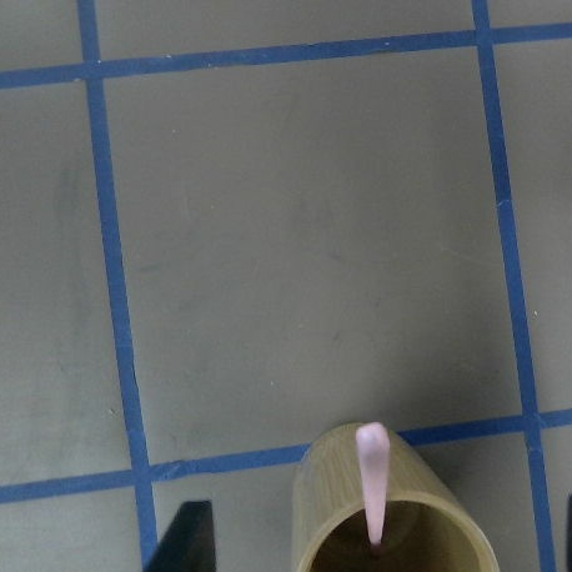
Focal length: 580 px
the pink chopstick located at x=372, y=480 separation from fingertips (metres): 0.010
